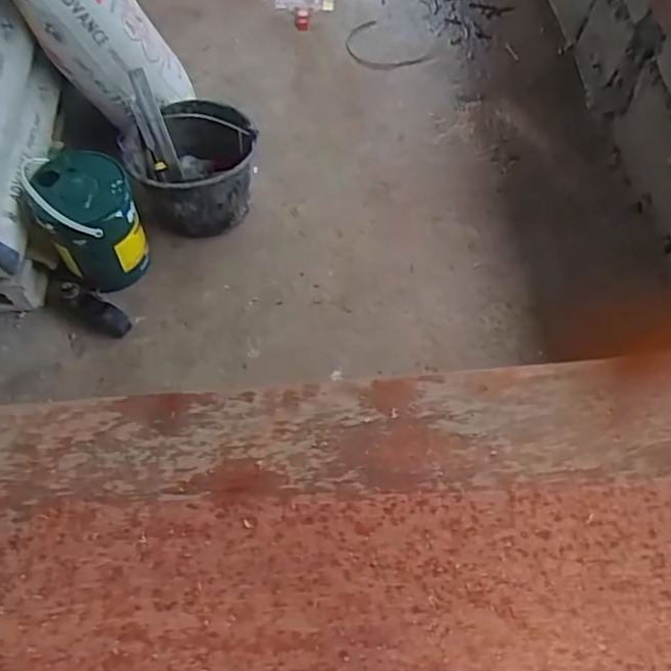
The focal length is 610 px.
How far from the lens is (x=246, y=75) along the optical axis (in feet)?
5.189

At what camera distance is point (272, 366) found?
1.164 meters

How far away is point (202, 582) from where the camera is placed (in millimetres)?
455

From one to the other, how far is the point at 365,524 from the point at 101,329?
33.16 inches

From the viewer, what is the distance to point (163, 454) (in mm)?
508

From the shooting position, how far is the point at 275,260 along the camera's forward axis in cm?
128.9

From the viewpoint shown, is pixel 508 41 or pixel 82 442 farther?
pixel 508 41

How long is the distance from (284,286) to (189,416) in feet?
2.490

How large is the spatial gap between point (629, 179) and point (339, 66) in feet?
2.587

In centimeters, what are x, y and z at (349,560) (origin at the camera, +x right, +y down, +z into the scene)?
(1.0, 17.2, 46.3)

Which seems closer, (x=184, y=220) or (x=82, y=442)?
(x=82, y=442)

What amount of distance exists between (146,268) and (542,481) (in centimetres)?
96.5

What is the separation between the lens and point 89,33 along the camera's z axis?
1.102 meters

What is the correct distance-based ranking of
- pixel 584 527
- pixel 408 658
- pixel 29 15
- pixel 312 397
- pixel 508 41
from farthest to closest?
pixel 508 41, pixel 29 15, pixel 312 397, pixel 584 527, pixel 408 658

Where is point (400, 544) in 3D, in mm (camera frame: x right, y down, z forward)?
(50, 161, 469)

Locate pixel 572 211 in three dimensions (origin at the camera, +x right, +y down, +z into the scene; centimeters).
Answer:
(55.2, -28.8, 143.7)

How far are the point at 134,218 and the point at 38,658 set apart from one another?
86.7 cm

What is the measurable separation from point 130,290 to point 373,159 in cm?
65.7

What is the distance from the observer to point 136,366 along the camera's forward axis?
3.719ft

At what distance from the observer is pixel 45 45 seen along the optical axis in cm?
113.1

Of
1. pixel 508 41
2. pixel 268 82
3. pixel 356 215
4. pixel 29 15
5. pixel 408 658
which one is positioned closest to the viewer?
pixel 408 658

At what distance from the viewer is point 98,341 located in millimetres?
1156
